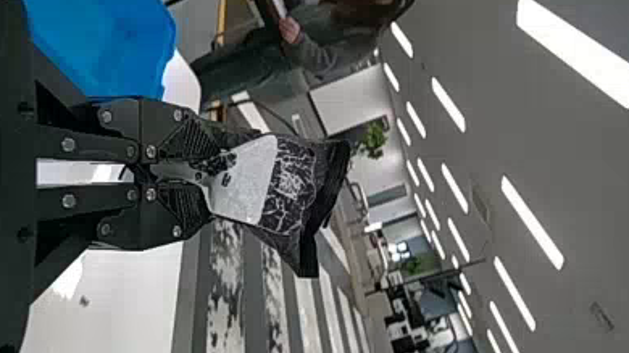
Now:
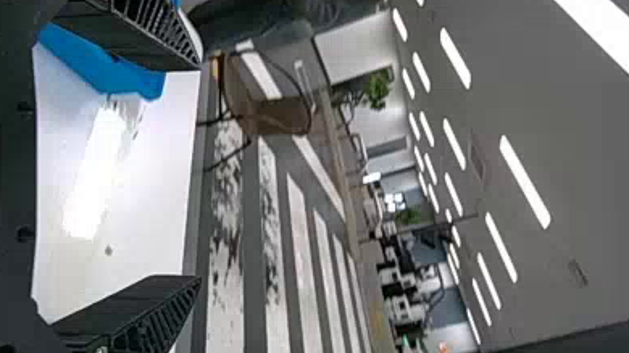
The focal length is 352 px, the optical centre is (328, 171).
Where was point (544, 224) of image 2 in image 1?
[557, 266]
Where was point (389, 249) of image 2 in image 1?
[396, 300]
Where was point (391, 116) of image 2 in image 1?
[388, 164]
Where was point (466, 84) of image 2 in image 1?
[462, 128]
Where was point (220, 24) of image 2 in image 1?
[219, 74]
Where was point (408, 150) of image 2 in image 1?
[408, 197]
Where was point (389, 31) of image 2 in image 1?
[382, 83]
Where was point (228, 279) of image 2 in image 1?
[228, 340]
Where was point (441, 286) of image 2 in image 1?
[454, 338]
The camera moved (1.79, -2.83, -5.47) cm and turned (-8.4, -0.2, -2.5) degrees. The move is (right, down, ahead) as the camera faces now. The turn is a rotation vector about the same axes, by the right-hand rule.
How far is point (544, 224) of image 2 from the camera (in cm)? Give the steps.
Same point in image 1: (557, 266)
Lens distortion: small
Corrected for the turn = (557, 266) rotated by (8.4, 0.2, 2.5) degrees = (549, 222)
Disparity in x = 549 - 544 = 5 px, too small to triangulate
Depth ≈ 393.0 cm
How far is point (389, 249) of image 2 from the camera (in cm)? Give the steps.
Same point in image 1: (396, 300)
Lens distortion: small
Corrected for the turn = (396, 300) rotated by (8.4, 0.2, 2.5) degrees = (390, 247)
Disparity in y = 247 - 249 = -2 px, too small to triangulate
Depth ≈ 797.4 cm
